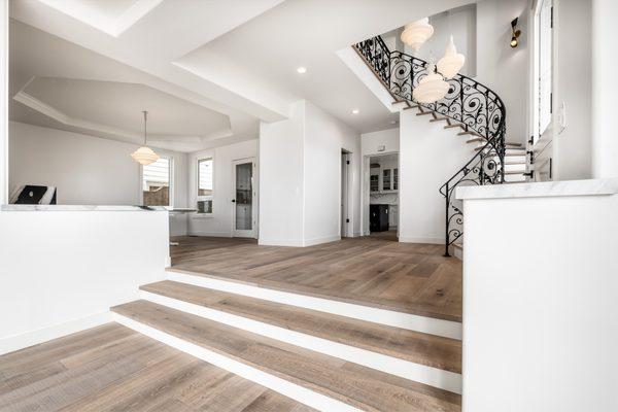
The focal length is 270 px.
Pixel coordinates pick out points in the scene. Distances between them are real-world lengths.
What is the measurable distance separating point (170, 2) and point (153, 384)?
2.81 m

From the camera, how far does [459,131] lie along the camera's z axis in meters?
5.09

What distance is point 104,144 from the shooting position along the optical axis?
670 centimetres

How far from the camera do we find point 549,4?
2445 millimetres

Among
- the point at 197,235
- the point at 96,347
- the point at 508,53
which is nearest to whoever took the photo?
the point at 96,347

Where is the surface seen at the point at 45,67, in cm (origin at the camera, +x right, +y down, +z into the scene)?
(-340, -179, 348)

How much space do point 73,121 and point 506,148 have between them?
869 cm

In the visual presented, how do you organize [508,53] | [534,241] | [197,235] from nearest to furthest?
[534,241]
[508,53]
[197,235]

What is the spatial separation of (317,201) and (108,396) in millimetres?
4245

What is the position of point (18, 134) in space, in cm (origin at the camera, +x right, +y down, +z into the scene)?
(-592, -146, 548)

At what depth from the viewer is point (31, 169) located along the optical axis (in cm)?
561

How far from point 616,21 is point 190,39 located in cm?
308

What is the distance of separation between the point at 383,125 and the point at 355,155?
0.99 m

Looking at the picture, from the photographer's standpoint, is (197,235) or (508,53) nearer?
(508,53)

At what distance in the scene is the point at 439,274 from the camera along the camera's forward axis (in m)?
2.65

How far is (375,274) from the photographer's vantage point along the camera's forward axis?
266cm

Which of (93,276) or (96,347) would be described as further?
(93,276)

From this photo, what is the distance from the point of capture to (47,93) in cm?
461

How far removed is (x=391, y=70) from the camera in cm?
627

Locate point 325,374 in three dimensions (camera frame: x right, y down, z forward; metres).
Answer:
(0.09, 0.90, 1.44)

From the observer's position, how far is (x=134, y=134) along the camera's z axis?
22.2ft

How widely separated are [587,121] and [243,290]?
2.53m

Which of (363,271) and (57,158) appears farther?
(57,158)
